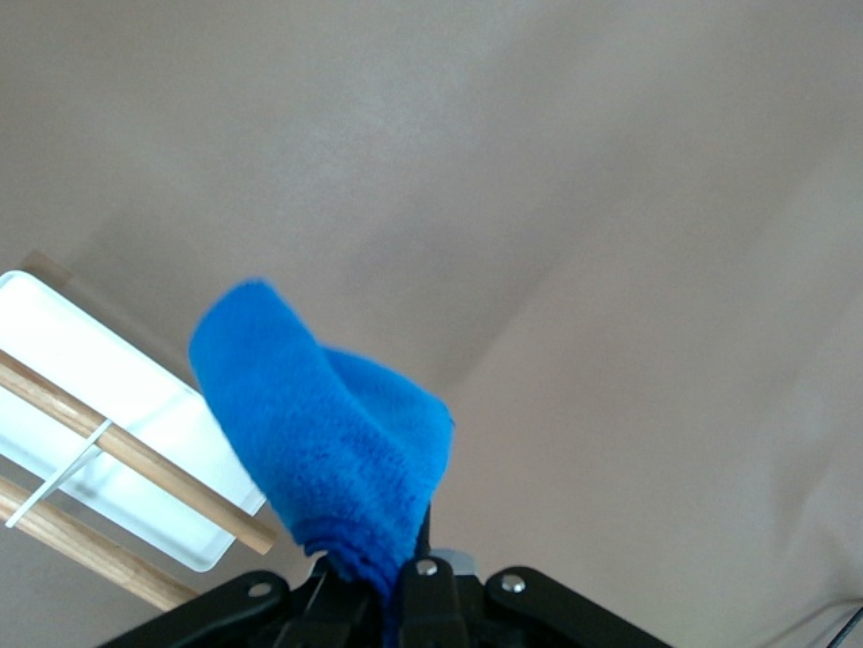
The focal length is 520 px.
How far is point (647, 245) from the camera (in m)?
0.51
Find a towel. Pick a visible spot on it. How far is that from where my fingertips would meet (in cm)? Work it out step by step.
Where the fingertips would meet: at (402, 527), depth ~ 16.4 cm
Towel: at (343, 442), depth ~ 12.8 cm
Ahead = object depth - fingertip depth = 12.8 - 16.4 = -3.6 cm
Right of the fingertips ~ -1.2 cm
Down from the fingertips ~ -3.5 cm
Distance = sqrt(ahead**2 + right**2 + down**2) = sqrt((-3.6)**2 + (-1.2)**2 + (-3.5)**2) = 5.2 cm
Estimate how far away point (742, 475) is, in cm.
53.5
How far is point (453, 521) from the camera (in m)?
0.45
